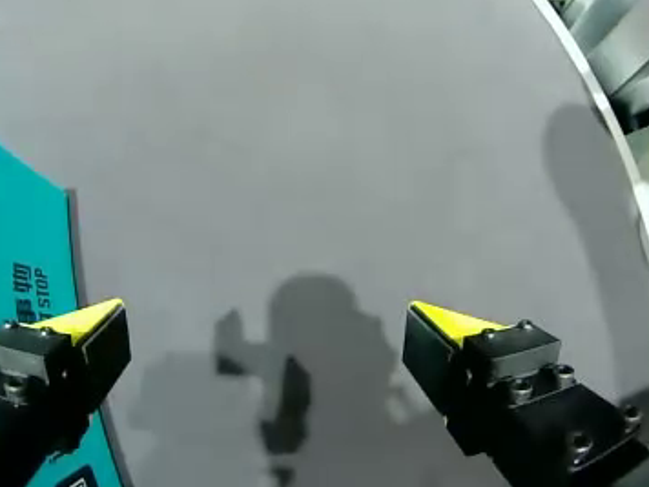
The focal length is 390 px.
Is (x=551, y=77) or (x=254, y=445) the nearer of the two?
(x=254, y=445)

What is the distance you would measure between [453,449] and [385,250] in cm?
19.3

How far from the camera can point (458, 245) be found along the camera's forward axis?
12.94 inches

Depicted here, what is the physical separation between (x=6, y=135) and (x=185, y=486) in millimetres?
380

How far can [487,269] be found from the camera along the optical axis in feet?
1.077

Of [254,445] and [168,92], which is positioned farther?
[168,92]

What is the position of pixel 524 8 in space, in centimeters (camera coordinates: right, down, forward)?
(29.0, -30.6, 41.0)

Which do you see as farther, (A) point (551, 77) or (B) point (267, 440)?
(A) point (551, 77)

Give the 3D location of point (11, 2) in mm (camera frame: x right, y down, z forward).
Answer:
(-426, -307, 316)

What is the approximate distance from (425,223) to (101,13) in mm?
418

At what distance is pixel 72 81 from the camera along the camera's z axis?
310mm

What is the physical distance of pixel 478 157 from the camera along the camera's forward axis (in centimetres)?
34.8

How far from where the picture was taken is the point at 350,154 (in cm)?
33.2

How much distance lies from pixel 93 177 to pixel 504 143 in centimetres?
39.8

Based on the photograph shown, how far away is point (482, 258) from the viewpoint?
1.081ft

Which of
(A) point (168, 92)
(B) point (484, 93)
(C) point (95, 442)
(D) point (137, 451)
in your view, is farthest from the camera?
(B) point (484, 93)

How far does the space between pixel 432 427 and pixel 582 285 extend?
20.8cm

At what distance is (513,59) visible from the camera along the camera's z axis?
38.4 centimetres

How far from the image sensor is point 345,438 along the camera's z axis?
0.942 feet

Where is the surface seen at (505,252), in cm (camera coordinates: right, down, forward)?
(16.9, 1.4, 33.3)

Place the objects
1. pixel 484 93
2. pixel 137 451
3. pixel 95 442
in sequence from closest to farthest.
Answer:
pixel 95 442 < pixel 137 451 < pixel 484 93

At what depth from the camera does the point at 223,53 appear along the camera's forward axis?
336mm

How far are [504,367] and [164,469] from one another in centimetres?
29.9
